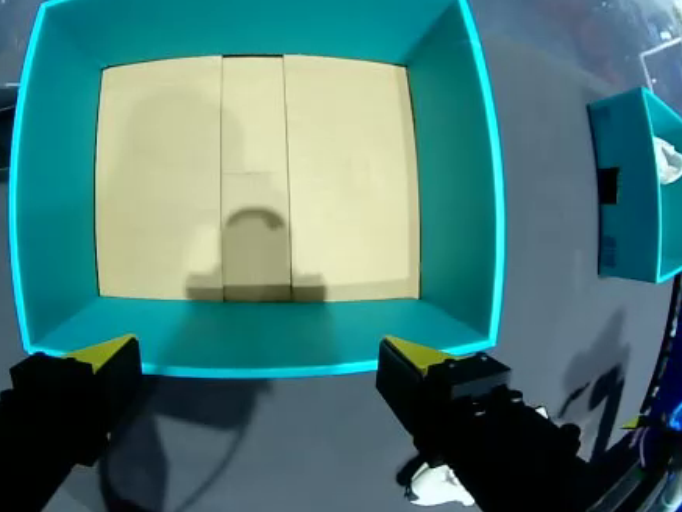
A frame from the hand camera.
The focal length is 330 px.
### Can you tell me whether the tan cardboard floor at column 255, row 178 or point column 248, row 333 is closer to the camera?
point column 248, row 333

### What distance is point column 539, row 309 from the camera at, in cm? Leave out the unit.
43.3

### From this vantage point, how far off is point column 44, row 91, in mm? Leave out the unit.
162

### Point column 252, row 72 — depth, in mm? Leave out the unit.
300

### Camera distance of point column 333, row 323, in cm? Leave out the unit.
28.3

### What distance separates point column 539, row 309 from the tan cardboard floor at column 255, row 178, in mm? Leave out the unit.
439

